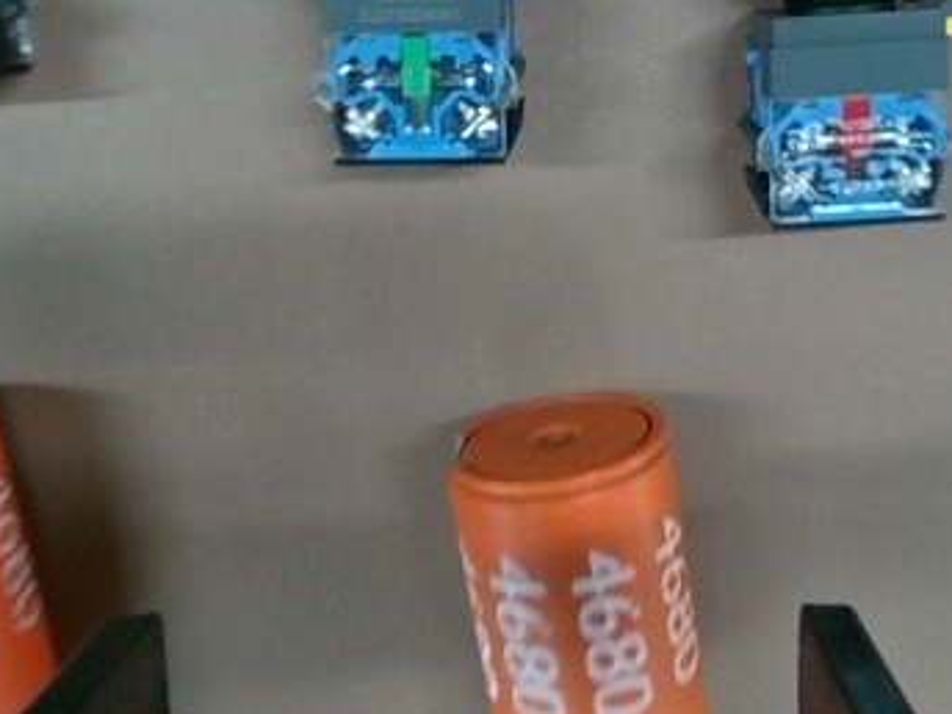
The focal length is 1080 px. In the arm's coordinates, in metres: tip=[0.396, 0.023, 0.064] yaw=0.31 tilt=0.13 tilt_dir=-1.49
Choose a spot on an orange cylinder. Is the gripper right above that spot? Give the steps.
Orange cylinder: at (588, 624)
Going straight down, the gripper lands at: (506, 527)
Offset right in the picture ~ 0.015 m
Offset up in the picture ~ -0.019 m
Picture right, in the arm's axes = (cos(yaw), sin(yaw)) = (cos(0.31), sin(0.31)) = (0.952, 0.305)
Picture up, in the arm's axes = (-sin(yaw), cos(yaw)) = (-0.305, 0.952)
Move = offset right * picture right + offset up * picture up = 0.015 * (0.952, 0.305) + (-0.019) * (-0.305, 0.952) = (0.020, -0.014) m
Target = tip + move = (0.396, 0.023) + (0.020, -0.014) = (0.416, 0.009) m
Length of the move = sqrt(0.020**2 + (-0.014)**2) = 0.024 m
Lined up (within 0.02 m)? 0.024 >= 0.02, so no
